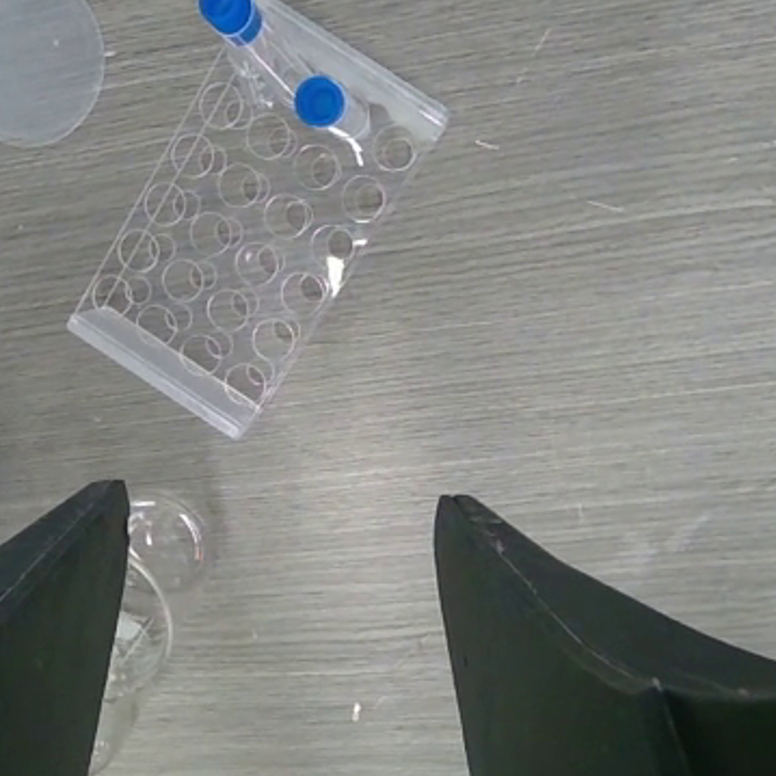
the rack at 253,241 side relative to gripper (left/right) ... Left
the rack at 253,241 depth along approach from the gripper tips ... 17.4 centimetres
